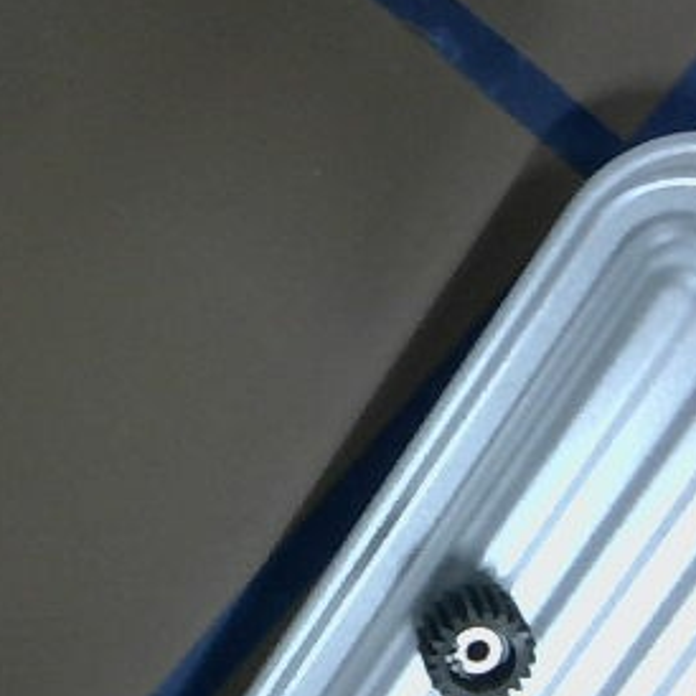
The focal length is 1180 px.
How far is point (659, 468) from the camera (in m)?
0.231
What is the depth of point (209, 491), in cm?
23.5
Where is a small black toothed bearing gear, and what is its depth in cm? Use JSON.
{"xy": [473, 633], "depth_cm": 22.5}
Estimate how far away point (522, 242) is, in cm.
22.6
